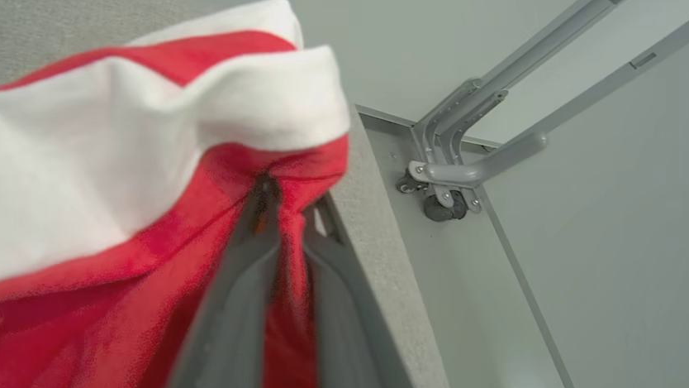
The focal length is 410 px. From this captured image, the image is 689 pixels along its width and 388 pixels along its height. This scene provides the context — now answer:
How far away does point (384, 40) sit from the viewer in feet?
2.283

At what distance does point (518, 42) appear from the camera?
0.776 m

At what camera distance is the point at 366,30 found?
2.183ft

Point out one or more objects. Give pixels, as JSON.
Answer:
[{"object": "castor", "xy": [440, 209]}, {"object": "garment", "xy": [40, 197]}]

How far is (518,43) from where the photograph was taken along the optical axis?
776 mm

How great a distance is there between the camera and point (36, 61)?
0.163 metres

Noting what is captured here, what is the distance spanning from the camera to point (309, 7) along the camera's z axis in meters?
0.597

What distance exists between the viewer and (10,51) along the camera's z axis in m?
0.157

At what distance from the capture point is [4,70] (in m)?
0.151
